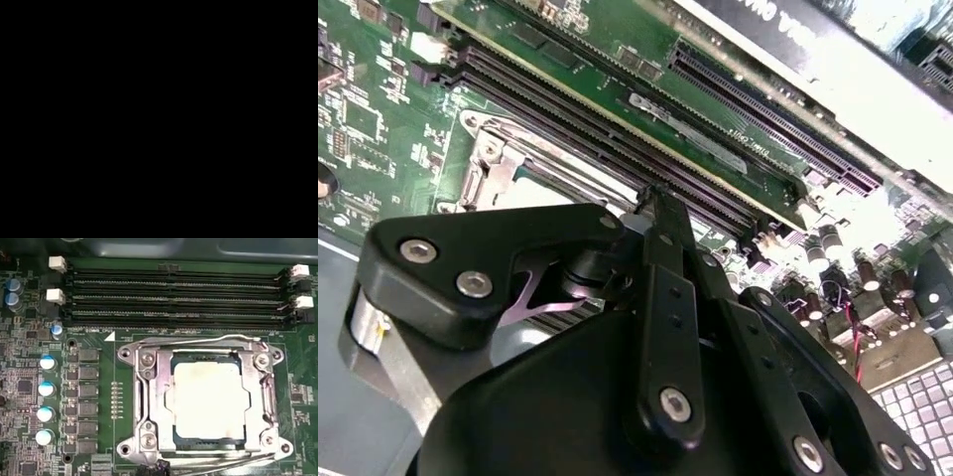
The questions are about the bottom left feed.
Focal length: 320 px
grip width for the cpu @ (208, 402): 5 centimeters.
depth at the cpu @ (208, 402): 18 centimeters.
